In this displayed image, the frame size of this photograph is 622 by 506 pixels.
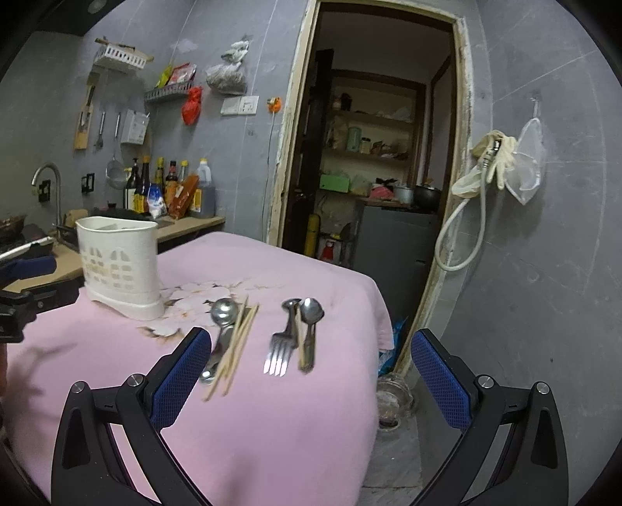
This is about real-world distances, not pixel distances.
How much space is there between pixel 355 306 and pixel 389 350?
36.4 centimetres

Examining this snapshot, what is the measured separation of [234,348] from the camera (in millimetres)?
267

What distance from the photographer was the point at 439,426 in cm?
64.7

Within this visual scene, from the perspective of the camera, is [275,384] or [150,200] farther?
[150,200]

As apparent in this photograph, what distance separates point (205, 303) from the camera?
1.137 ft

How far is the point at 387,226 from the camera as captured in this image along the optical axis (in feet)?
4.057

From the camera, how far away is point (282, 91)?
805 mm

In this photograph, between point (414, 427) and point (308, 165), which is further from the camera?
point (308, 165)

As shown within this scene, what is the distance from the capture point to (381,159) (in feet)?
6.523

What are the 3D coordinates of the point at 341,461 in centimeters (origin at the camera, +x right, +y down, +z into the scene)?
(2.8, 16.7, 14.5)

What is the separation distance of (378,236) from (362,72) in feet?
5.508

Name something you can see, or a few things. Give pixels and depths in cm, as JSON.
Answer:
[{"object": "white utensil holder", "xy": [119, 267], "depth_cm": 24.5}, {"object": "table", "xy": [272, 420], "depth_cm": 17.9}, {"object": "fork", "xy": [282, 343], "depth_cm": 27.6}, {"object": "spoon", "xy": [222, 331], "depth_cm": 30.0}]

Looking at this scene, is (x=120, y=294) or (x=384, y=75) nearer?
(x=120, y=294)

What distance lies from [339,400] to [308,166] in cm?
171.6

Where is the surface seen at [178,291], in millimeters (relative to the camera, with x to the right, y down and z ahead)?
(-225, 54, 367)

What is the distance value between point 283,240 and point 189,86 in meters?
0.906

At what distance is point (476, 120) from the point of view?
66.9cm

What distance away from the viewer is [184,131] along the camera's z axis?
0.919m
